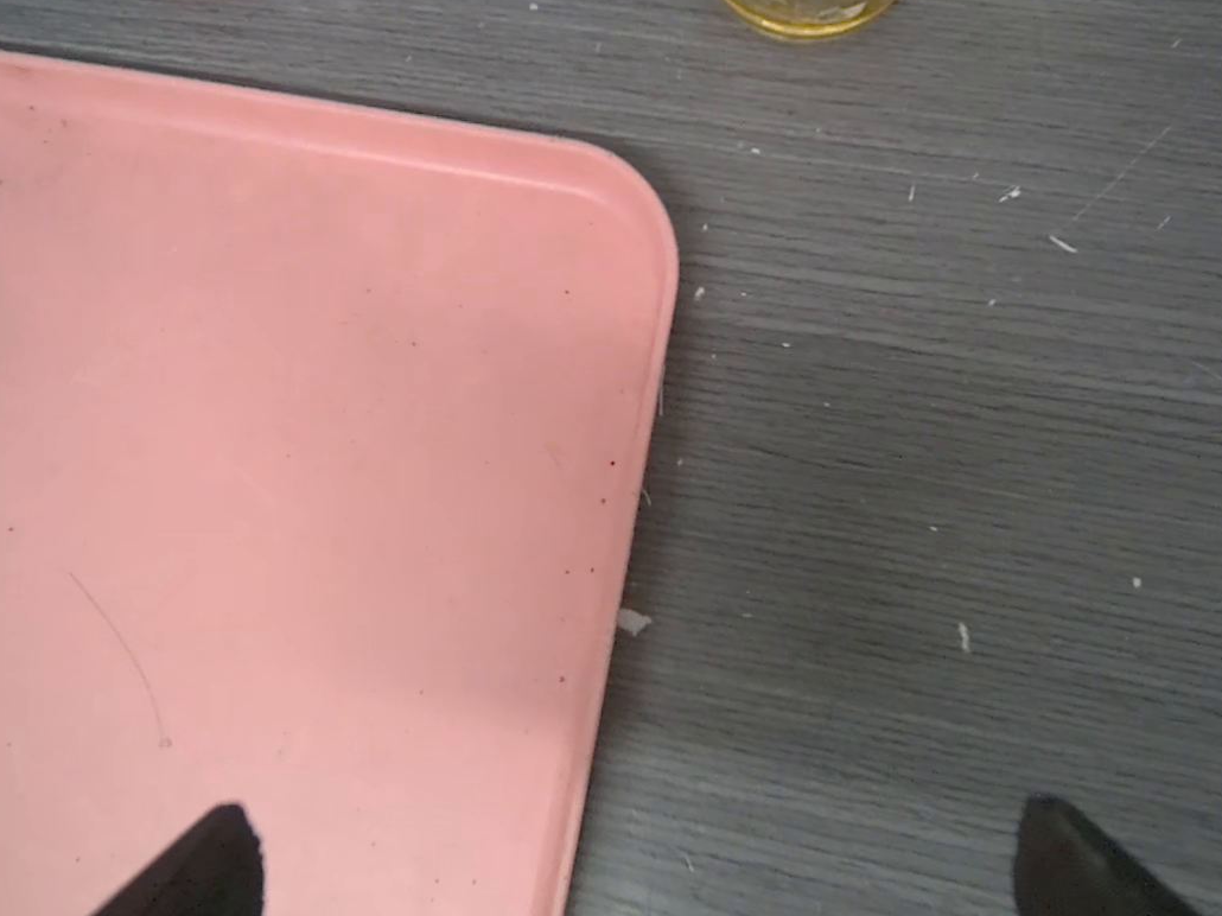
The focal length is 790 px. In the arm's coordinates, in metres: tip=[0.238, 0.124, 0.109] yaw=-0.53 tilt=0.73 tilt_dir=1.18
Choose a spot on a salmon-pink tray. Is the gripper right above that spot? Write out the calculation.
Salmon-pink tray: pixel (100, 446)
Going straight down, the gripper lands at: (691, 717)
Gap right in the picture ≈ -0.157 m
Gap up in the picture ≈ 0.064 m
Picture right, in the arm's axes = (cos(yaw), sin(yaw)) = (cos(-0.53), sin(-0.53)) = (0.863, -0.506)
Picture up, in the arm's axes = (-sin(yaw), cos(yaw)) = (0.506, 0.863)
Move = gap right × picture right + gap up × picture up = -0.157 × (0.863, -0.506) + 0.064 × (0.506, 0.863) = (-0.103, 0.135) m
Goal = tip + move = (0.238, 0.124) + (-0.103, 0.135) = (0.135, 0.259) m
Distance to move = √((-0.103)² + 0.135²) = 0.170 m
Lined up (within 0.02 m)? 0.170 ≥ 0.02, so no
